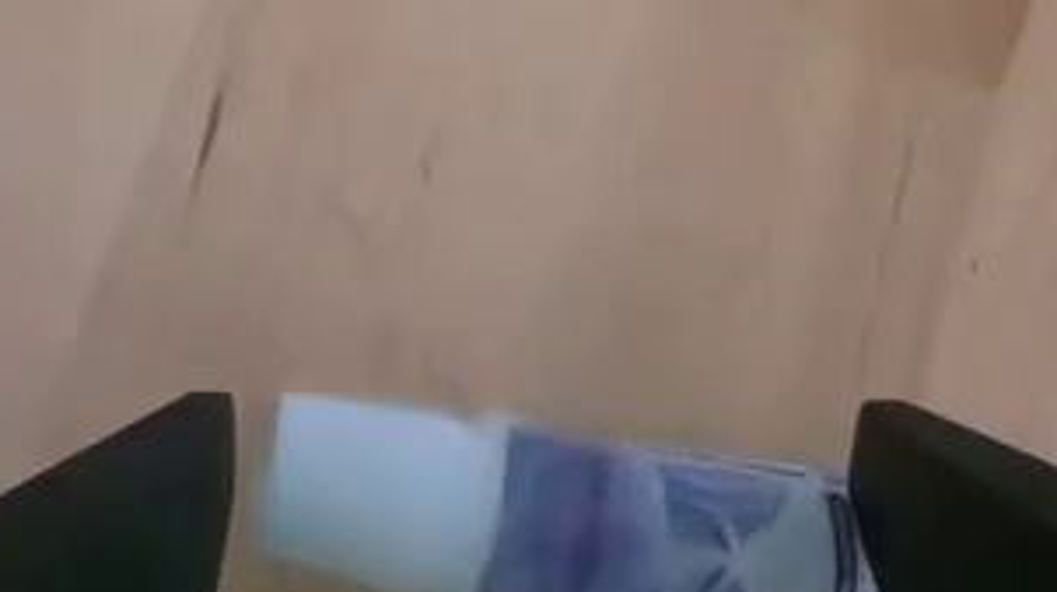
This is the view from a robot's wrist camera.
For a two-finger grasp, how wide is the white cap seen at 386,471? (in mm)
About 21 millimeters, judging by the image.
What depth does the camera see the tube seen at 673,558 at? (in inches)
Looks like 4.0 inches.
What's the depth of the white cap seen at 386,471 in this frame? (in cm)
About 10.1 centimeters.
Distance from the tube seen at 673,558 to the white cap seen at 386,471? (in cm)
Around 2.7 centimeters, point to point.
